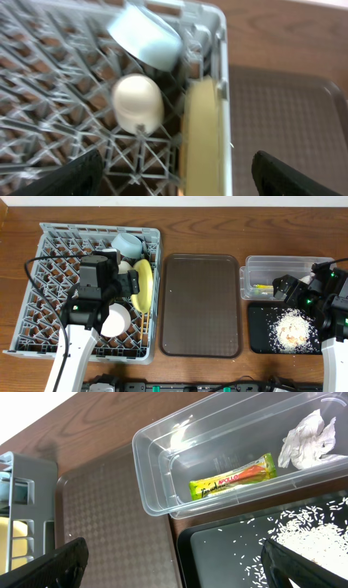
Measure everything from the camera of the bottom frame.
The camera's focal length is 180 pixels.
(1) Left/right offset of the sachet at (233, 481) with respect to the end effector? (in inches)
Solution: Something like 3.8 inches to the right.
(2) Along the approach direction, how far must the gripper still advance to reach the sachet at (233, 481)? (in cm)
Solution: Estimated 19.2 centimeters.
